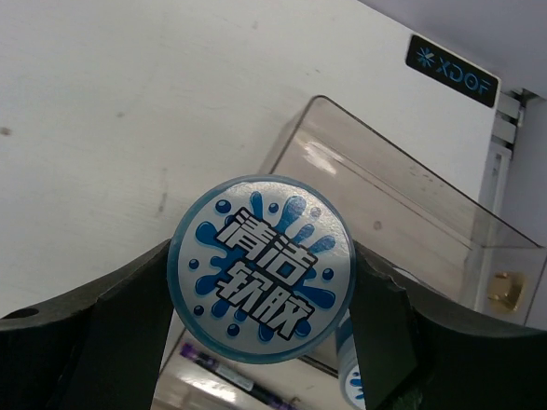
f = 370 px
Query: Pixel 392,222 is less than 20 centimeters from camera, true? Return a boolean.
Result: false
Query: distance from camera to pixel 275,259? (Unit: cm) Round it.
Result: 13 centimeters
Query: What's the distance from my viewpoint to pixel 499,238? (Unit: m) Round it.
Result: 0.36 meters
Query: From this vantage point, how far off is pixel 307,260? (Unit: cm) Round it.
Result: 13 centimeters
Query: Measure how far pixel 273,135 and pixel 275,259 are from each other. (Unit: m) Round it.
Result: 0.18 meters
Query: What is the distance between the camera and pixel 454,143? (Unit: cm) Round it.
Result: 35 centimeters
